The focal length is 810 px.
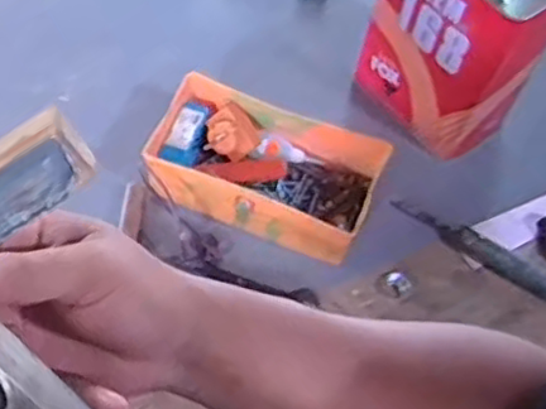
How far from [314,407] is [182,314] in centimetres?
9.9

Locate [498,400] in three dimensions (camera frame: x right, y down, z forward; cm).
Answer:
(12.3, 10.9, 45.8)

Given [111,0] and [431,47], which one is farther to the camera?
[111,0]

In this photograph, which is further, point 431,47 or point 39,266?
point 431,47

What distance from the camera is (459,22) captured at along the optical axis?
0.84m

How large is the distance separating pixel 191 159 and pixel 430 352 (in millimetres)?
500

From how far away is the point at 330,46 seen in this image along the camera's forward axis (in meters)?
1.07

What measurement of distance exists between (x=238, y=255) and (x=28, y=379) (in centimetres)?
61.9

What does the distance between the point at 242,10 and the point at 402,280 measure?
1.413 ft

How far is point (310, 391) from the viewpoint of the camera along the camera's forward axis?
421 millimetres

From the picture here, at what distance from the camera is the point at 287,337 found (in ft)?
1.35

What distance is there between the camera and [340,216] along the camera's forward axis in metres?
0.93

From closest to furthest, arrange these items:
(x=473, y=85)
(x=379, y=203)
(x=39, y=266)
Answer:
(x=39, y=266) < (x=473, y=85) < (x=379, y=203)

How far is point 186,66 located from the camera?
105.9 centimetres

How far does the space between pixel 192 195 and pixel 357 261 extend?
22.4 centimetres

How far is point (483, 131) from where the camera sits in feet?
3.16

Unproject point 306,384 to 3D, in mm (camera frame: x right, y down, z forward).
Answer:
(17, 94, 419)

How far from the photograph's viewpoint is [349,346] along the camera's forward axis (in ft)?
1.42

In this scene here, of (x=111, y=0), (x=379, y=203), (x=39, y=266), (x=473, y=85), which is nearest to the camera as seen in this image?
(x=39, y=266)

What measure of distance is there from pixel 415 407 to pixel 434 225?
51.1 cm

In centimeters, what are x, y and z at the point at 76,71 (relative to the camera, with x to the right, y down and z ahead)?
(-25.4, -17.1, 103.2)

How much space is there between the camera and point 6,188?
0.23 metres
